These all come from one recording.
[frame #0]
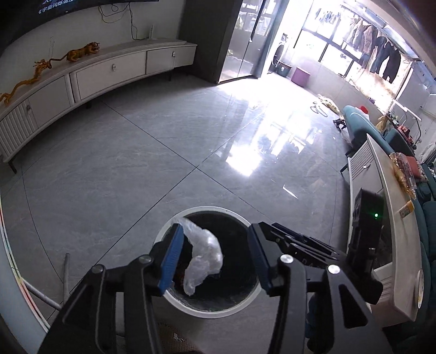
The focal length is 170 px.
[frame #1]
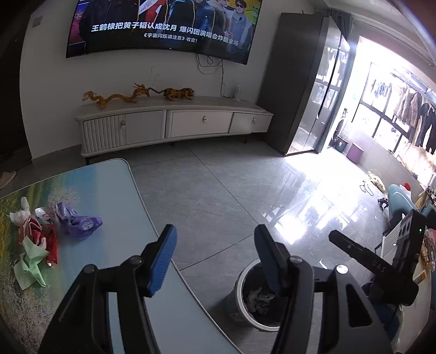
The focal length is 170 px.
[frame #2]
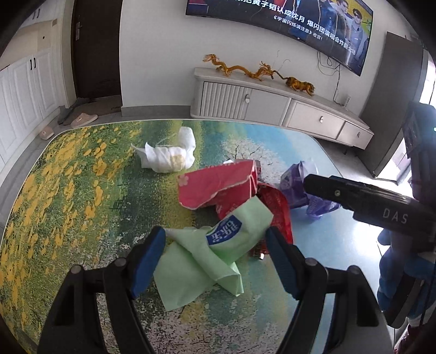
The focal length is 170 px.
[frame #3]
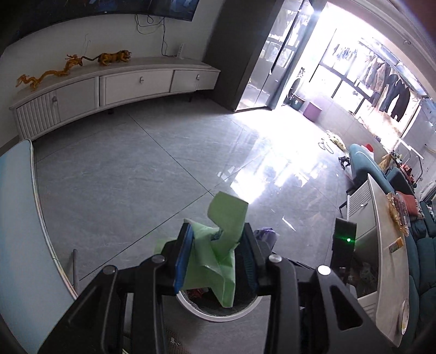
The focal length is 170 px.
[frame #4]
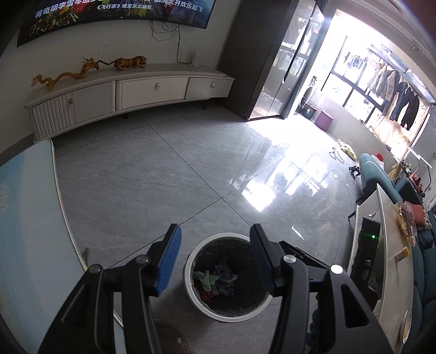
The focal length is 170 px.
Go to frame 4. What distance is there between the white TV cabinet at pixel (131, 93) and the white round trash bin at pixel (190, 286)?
roughly 1.160 metres

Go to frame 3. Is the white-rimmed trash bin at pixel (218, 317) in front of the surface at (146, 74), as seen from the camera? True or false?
true

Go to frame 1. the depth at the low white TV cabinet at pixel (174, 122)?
roughly 1.148 metres

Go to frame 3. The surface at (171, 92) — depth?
roughly 1.242 metres

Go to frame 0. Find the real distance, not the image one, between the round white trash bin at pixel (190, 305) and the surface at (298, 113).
roughly 1.922 metres

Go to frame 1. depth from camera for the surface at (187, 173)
roughly 1.155 metres

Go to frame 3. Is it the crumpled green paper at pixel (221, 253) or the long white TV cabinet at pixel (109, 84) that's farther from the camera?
the long white TV cabinet

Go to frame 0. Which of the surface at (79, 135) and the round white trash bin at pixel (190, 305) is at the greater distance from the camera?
the surface at (79, 135)

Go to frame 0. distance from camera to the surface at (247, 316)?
roughly 0.449 metres

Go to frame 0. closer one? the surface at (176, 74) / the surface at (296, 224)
the surface at (296, 224)

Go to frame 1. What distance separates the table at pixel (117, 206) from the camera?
roughly 0.278 metres

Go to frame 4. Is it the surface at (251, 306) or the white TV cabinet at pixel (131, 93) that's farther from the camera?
the white TV cabinet at pixel (131, 93)

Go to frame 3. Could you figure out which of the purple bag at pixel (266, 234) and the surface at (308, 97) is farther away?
the surface at (308, 97)

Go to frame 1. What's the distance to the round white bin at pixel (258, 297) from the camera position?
roughly 0.507 metres

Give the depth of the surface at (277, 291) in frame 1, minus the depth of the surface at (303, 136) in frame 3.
-1.925 metres

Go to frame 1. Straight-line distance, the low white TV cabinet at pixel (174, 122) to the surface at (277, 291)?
roughly 1.237 metres

